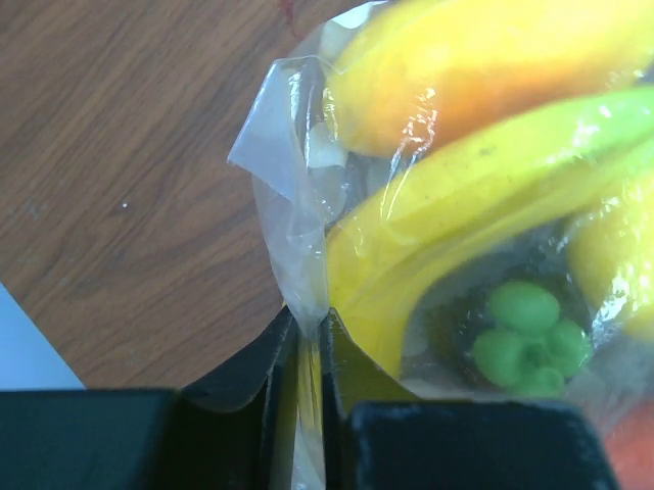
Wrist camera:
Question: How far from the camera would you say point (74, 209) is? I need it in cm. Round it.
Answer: around 22 centimeters

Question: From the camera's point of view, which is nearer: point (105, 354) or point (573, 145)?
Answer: point (573, 145)

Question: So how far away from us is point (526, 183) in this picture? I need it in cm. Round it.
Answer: around 17 centimeters

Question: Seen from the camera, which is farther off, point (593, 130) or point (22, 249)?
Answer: point (22, 249)

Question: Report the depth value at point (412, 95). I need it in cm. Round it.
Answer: around 19 centimeters

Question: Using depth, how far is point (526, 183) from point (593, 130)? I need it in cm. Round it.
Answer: around 4 centimeters

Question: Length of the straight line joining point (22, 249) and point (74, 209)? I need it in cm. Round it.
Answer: around 4 centimeters

